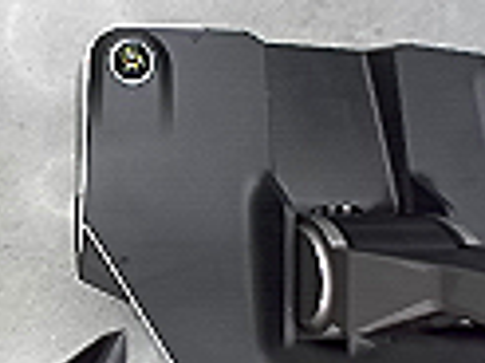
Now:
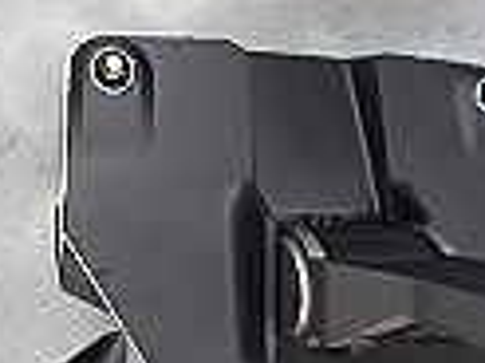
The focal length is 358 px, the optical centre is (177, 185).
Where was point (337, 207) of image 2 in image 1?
[355, 197]
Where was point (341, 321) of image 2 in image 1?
[363, 309]
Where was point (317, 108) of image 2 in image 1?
[335, 100]
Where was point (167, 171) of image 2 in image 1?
[186, 162]
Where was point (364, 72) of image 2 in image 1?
[383, 65]
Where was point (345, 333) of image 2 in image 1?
[366, 321]
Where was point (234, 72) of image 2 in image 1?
[252, 64]
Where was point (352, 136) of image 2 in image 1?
[370, 128]
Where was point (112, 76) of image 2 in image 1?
[132, 68]
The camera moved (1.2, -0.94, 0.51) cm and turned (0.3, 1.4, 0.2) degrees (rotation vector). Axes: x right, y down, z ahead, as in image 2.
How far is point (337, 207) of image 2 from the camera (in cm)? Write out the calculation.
Same point in image 1: (355, 197)
Lens distortion: small
Corrected for the turn = (355, 197) rotated by (-0.3, -1.4, -0.2) degrees = (344, 198)
Shift in y = 198 - 207 = -9 px, too small to triangulate
Estimated depth ≈ 48.8 cm
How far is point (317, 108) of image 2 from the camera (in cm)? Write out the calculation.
Same point in image 1: (335, 100)
Lens distortion: small
Corrected for the turn = (335, 100) rotated by (-0.3, -1.4, -0.2) degrees = (324, 102)
Shift in x = 324 - 317 = 7 px, too small to triangulate
Estimated depth ≈ 52.1 cm
